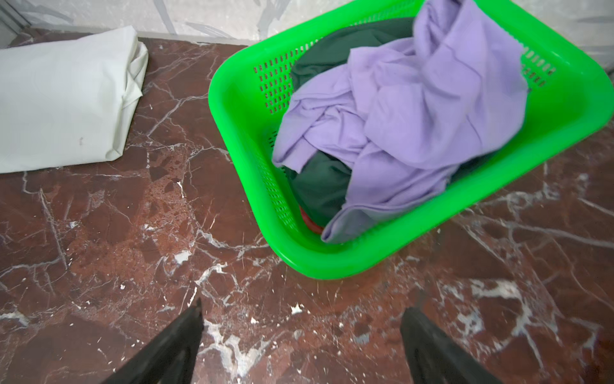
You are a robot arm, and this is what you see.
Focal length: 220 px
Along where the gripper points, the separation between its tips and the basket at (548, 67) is 21.2 cm.
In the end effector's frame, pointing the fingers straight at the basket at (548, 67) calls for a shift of 28.4 cm to the right and 9.6 cm up.
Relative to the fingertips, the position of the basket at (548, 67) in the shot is higher.
